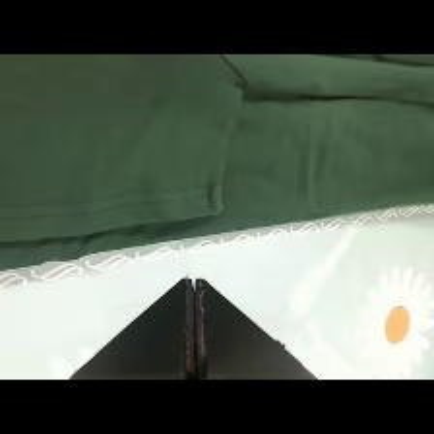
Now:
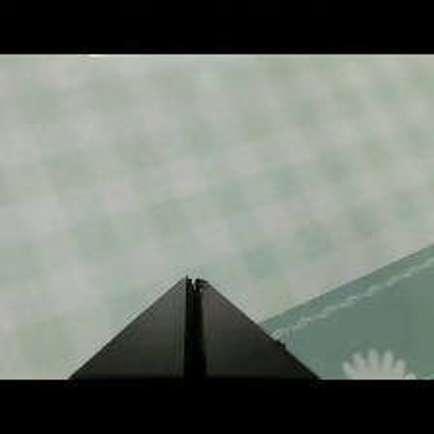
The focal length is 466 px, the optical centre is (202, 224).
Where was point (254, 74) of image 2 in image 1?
out of view
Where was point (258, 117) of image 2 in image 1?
out of view
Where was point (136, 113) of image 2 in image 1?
out of view
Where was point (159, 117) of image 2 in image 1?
out of view
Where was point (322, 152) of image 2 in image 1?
out of view
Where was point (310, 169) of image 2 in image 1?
out of view
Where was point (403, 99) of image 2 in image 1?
out of view
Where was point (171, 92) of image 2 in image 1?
out of view
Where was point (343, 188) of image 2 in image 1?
out of view
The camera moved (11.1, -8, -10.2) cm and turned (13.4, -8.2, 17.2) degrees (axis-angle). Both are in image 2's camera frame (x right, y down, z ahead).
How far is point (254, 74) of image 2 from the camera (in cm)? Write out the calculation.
Same point in image 1: out of view, so can't triangulate
Estimated depth ≈ 56.8 cm
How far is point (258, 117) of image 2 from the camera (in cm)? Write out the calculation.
Same point in image 1: out of view, so can't triangulate
Estimated depth ≈ 55.5 cm
